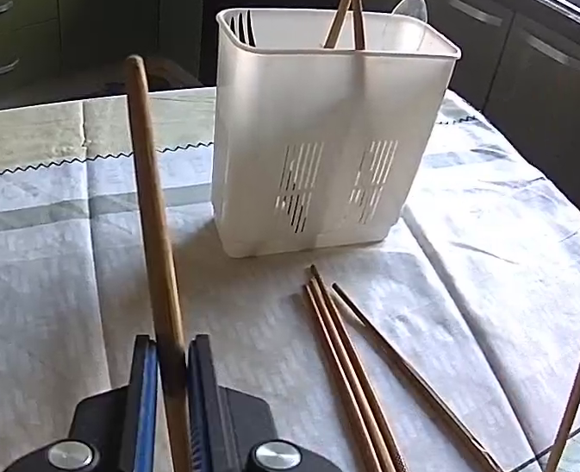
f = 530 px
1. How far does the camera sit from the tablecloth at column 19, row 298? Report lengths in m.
~0.305 metres.
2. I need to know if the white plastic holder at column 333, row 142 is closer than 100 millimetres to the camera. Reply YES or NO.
NO.
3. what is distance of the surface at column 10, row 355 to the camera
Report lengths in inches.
~10.8 inches.
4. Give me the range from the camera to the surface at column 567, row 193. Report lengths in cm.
~95.0 centimetres.
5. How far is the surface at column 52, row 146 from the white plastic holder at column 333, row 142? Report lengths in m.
~0.258 metres.
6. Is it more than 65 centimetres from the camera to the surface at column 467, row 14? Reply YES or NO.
YES.
